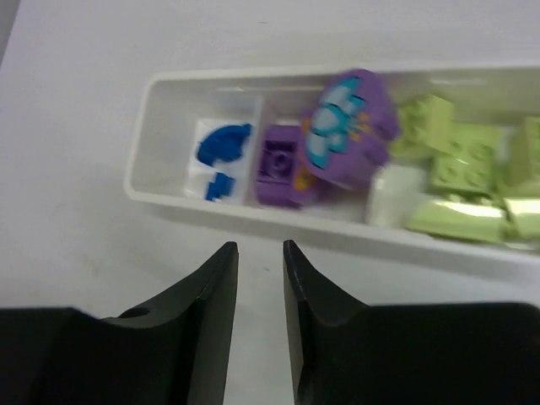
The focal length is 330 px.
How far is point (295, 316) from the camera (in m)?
0.081
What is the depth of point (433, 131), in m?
0.194
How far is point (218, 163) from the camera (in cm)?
28.7
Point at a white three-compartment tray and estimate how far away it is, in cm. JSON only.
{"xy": [186, 105], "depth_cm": 28.2}
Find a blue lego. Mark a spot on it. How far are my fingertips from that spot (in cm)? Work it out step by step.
Where the fingertips would meet: at (259, 248), depth ~ 14.9 cm
Blue lego: at (222, 145), depth ~ 26.7 cm
Ahead = object depth - fingertip depth = 26.7 - 14.9 = 11.8 cm
Right of the fingertips ~ -3.4 cm
Down from the fingertips ~ -6.7 cm
Total distance = sqrt(ahead**2 + right**2 + down**2) = sqrt(11.8**2 + (-3.4)**2 + (-6.7)**2) = 14.0 cm
